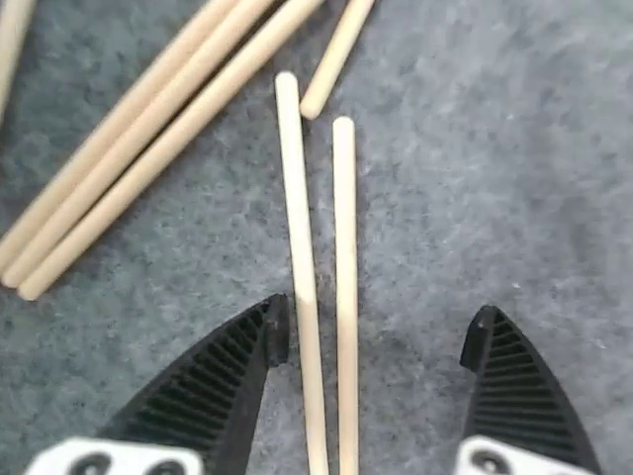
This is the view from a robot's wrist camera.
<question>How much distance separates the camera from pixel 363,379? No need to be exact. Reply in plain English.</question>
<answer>The estimated depth of pixel 363,379 from the camera is 0.13 m.</answer>
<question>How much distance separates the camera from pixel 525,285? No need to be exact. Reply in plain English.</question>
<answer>The estimated depth of pixel 525,285 from the camera is 0.13 m.</answer>
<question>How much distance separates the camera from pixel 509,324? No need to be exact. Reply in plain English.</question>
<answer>The estimated depth of pixel 509,324 from the camera is 0.11 m.</answer>
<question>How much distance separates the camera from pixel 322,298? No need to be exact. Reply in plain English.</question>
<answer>The estimated depth of pixel 322,298 from the camera is 0.13 m.</answer>
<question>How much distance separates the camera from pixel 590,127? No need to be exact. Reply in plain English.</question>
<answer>The estimated depth of pixel 590,127 from the camera is 0.12 m.</answer>
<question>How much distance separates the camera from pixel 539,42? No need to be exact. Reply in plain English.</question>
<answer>The estimated depth of pixel 539,42 from the camera is 0.12 m.</answer>
